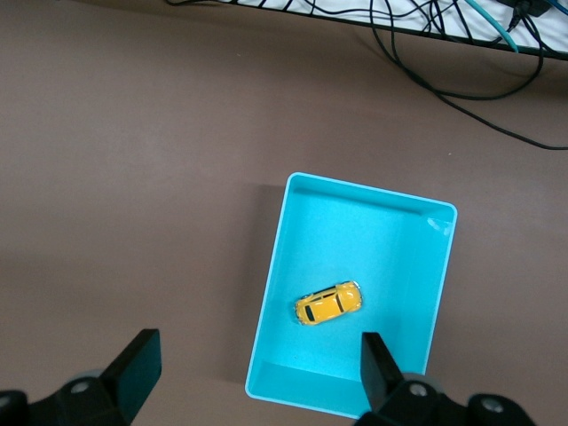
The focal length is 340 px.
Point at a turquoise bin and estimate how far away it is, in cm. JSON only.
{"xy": [379, 239], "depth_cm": 56.4}
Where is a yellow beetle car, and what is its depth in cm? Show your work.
Pixel: (320, 306)
Endpoints: (296, 315), (359, 293)
Apparent size = sqrt((359 - 296)**2 + (315 - 293)**2) = 67 px
True size ~ 10.5 cm
Distance from the camera = focal length * true size / apparent size = 340 * 10.5 / 67 = 53.3 cm
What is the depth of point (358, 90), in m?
0.57
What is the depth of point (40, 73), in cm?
57.5
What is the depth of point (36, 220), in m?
0.57
